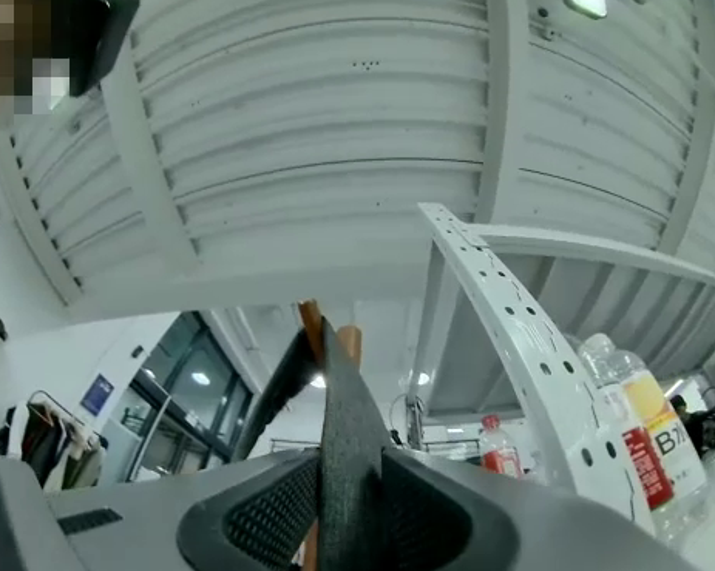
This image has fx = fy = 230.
The distance from the camera to pixel column 207, row 147 comes out to 1.131 m.
The distance from the camera to pixel column 335, row 148 comes out to 1.191 m.
Pixel column 170, row 244 has a depth from the camera of 1.389 m.
Of pixel column 278, row 145 and pixel column 215, row 332, the camera is closer to pixel column 278, row 145.
The distance between the lens and pixel column 447, row 395 is 0.602 m.
The actual distance between pixel column 335, row 148 and pixel column 447, row 395 is close to 1.253 m.
The estimated distance from pixel column 207, row 147 to pixel column 215, row 332 is 3.988 m.
